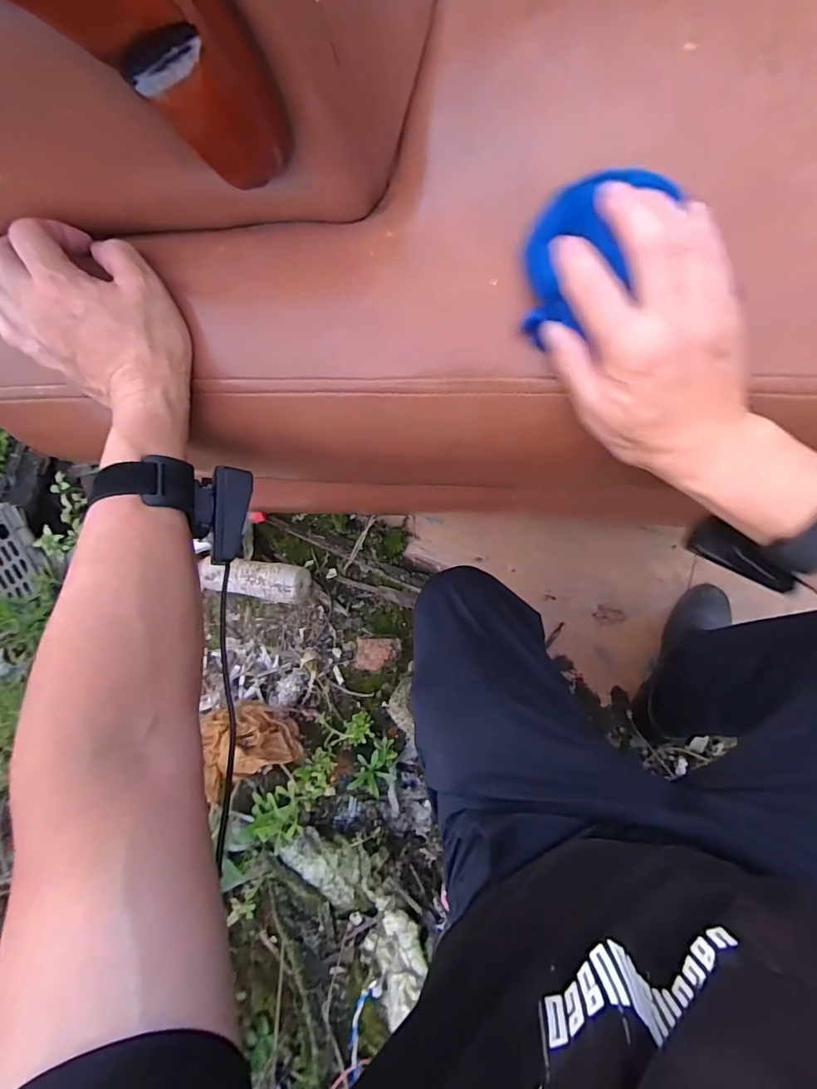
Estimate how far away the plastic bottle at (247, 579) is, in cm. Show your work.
Opposite edges: (199, 576), (311, 586)
Actual size ≈ 19.5 cm
Size in the image = √((311 − 199)² + (586 − 576)²) = 112 px
Focal length ≈ 470 px
Distance = focal length × actual size ÷ size in the image = 470 × 19.5 ÷ 112 = 81.8 cm
